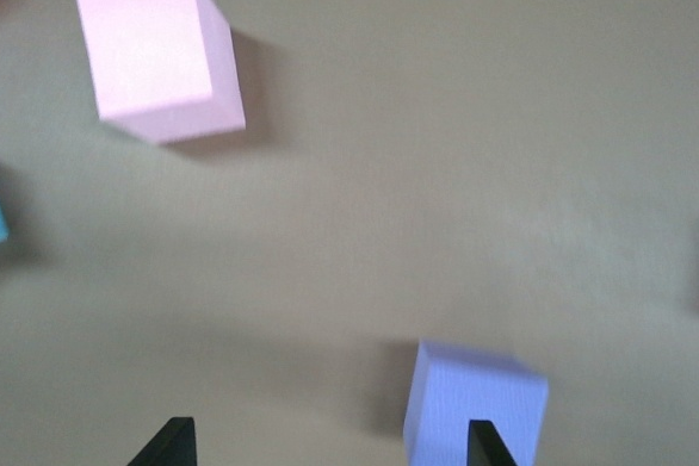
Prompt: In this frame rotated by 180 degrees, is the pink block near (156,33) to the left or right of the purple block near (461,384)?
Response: Right.

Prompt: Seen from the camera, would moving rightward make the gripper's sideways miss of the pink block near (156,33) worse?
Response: Yes.

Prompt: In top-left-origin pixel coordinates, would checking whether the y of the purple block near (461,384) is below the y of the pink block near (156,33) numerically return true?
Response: No.

